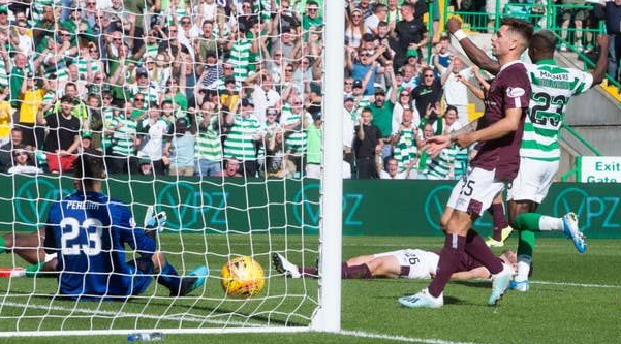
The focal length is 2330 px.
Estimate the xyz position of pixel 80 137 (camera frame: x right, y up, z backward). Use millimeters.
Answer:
(-2033, 301, -20593)

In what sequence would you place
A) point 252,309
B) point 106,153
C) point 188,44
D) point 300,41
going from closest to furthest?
1. point 252,309
2. point 300,41
3. point 188,44
4. point 106,153

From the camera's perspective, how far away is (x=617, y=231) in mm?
38907

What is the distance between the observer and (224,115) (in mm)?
28219

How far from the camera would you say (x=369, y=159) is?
38.9m

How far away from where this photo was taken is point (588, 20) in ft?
163

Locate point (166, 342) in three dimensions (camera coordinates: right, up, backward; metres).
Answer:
(-0.78, -0.92, -12.65)

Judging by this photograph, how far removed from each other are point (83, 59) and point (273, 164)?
834 centimetres

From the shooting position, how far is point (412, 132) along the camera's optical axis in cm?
3991

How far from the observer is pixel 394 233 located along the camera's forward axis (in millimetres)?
38437

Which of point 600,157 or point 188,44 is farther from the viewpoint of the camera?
point 600,157

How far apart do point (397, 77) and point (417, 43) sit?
69.2 inches

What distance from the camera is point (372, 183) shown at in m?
38.1

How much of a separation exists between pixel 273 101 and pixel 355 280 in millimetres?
6025

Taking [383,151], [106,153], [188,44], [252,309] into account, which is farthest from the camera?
[383,151]

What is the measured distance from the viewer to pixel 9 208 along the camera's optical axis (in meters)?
35.4

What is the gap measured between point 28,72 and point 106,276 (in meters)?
6.75

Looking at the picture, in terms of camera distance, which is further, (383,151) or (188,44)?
(383,151)

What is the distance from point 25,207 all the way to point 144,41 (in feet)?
39.4

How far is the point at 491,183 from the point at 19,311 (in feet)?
10.9

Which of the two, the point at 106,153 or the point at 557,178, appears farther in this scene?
the point at 557,178

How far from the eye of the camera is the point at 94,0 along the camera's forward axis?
2770cm

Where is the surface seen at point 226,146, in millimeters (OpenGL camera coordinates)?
(-1036, 320, -28875)
